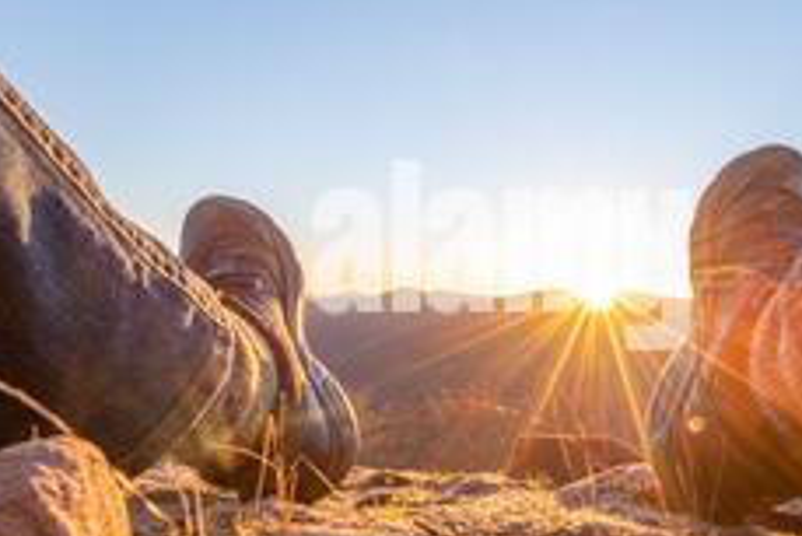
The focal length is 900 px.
Prompt: Which is nearer in depth, the dark hiking boot at (x=723, y=348) or pixel (x=236, y=225)?
Response: The dark hiking boot at (x=723, y=348)

Prompt: I'd like the distance from the camera to pixel (x=12, y=509). Measure in cm.
Response: 29.7 centimetres

Prompt: how far the dark hiking boot at (x=723, y=348) from pixel (x=1, y=341)
Measure in cm.
Response: 37.1 centimetres

Prompt: i need the depth for pixel (x=33, y=292)
Measure in cm.
Response: 39.6 centimetres

Prompt: Give the depth of pixel (x=1, y=341) relative to the camera. Measure in cm.
Response: 39.9 centimetres

Prompt: In three-dimensional space, how far apart are pixel (x=12, y=509) and pixel (x=236, y=225), in cm?
Response: 50.3 centimetres

